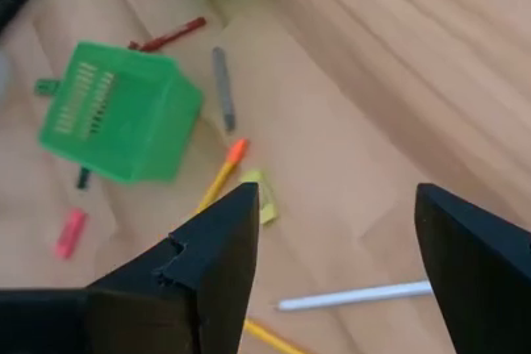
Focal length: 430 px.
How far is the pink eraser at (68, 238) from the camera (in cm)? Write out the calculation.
True span ≈ 5.1 cm
Endpoints: (61, 256), (81, 209)
Span in the image = √((81 − 61)² + (256 − 209)²) = 51 px
Depth = focal length × true span ÷ span in the image = 430 × 5.1 ÷ 51 = 43.0 cm
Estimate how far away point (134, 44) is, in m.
0.479
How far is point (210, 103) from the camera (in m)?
0.408
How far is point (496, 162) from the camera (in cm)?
28.4
